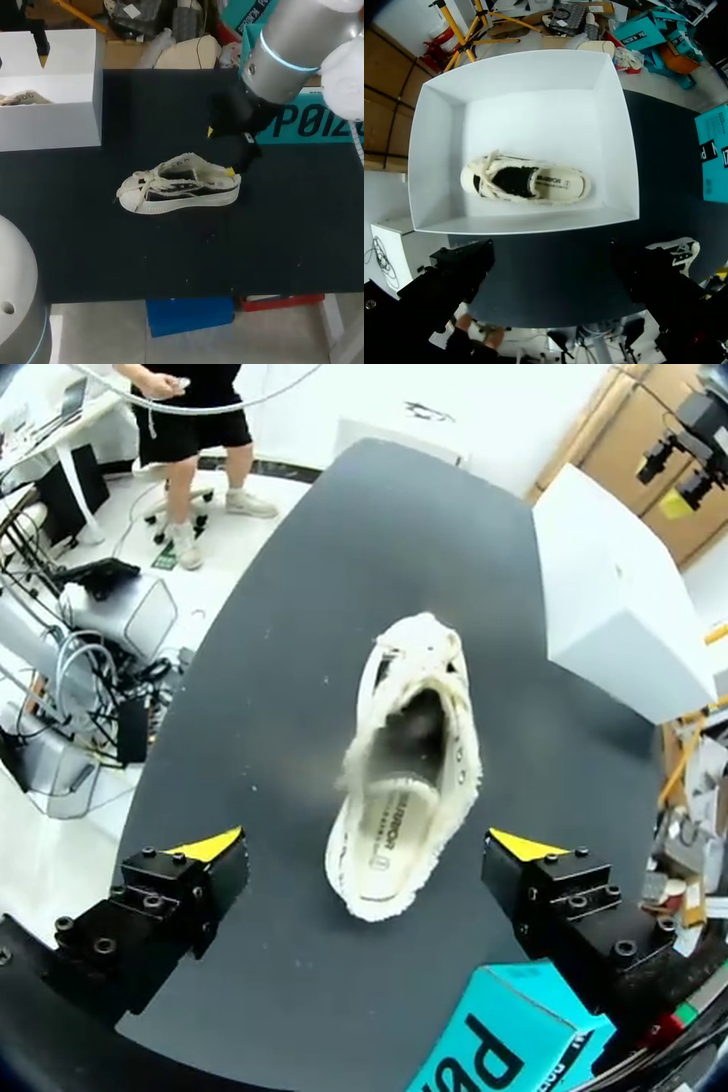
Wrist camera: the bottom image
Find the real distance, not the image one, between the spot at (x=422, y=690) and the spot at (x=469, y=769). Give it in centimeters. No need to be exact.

Approx. 7 centimetres

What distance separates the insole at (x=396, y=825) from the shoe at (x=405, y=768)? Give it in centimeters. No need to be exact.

Approx. 7 centimetres

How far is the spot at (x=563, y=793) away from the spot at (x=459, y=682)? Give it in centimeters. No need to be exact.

Approx. 22 centimetres

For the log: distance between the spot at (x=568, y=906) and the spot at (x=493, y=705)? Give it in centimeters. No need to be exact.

Approx. 29 centimetres

